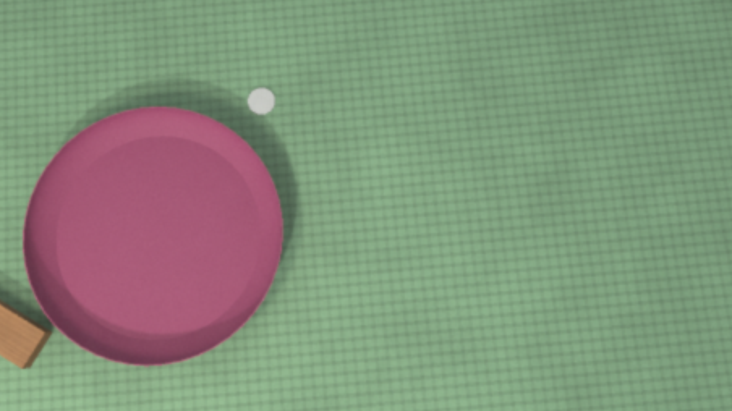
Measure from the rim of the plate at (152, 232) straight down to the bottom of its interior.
Roughly 0.024 meters
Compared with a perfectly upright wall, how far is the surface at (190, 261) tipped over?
Roughly 90 degrees
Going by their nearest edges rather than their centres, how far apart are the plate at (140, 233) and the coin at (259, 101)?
Roughly 0.036 meters
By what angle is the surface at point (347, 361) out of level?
Roughly 0 degrees
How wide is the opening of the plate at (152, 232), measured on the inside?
Roughly 0.227 meters
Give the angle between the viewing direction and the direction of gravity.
Roughly 9 degrees
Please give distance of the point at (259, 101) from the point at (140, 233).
Roughly 0.165 meters
